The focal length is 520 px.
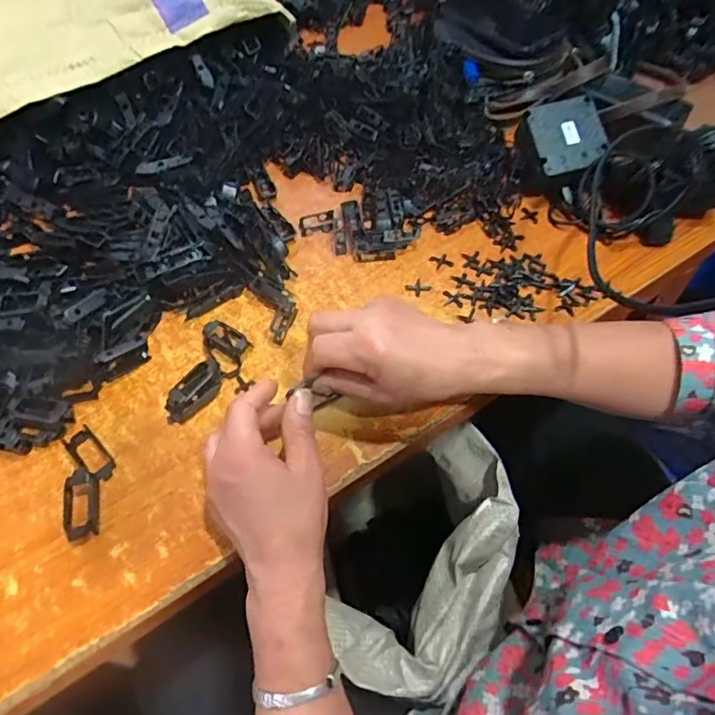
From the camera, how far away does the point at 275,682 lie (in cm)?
29.4

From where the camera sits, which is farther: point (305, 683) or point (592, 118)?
point (592, 118)

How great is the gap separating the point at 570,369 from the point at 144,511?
1.094ft

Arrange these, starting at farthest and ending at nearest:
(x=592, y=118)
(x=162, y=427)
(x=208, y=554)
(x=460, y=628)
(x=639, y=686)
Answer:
(x=592, y=118), (x=460, y=628), (x=162, y=427), (x=208, y=554), (x=639, y=686)

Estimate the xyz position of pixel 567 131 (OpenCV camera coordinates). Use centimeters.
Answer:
(21.7, -23.4, 54.1)

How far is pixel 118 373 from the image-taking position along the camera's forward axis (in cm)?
46.5

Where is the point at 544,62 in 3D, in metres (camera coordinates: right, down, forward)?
(0.232, -0.365, 0.648)

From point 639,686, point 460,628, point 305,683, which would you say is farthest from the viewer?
point 460,628

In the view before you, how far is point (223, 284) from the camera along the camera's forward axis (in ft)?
1.66

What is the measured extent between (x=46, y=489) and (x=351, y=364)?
263mm

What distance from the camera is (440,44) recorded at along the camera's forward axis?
26.22 inches

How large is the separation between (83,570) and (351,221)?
0.40m

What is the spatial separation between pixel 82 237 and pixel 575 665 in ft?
1.79

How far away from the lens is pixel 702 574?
288 mm

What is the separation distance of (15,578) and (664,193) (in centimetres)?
63.7

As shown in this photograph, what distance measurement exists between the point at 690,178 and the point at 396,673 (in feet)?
1.72

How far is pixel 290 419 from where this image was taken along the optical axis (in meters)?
0.36

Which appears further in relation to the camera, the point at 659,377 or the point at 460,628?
the point at 460,628

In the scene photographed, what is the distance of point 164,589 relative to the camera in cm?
36.1

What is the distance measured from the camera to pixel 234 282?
0.51m

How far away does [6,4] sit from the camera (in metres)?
0.55

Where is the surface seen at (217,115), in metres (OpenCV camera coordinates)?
(-0.164, -0.283, 0.612)

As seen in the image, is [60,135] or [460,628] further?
[60,135]
